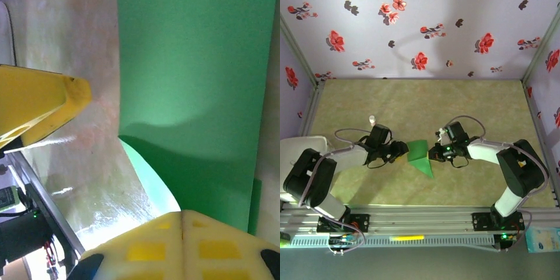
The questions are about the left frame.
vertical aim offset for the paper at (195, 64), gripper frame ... 4.5 centimeters up
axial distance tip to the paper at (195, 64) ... 5.9 centimeters
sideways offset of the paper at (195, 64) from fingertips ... 0.7 centimeters to the right
